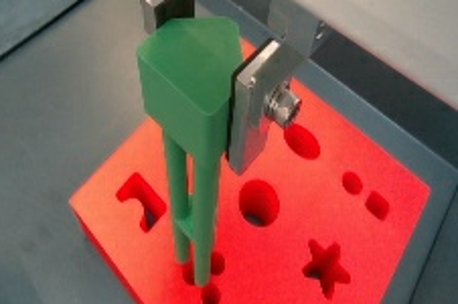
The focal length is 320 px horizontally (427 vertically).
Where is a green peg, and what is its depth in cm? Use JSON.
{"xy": [187, 67], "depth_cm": 13.1}
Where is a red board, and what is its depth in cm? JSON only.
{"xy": [337, 215], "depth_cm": 27.1}
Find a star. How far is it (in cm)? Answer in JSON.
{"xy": [325, 266], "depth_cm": 27.9}
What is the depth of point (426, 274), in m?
0.295
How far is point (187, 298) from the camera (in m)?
0.242
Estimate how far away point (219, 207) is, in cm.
27.4
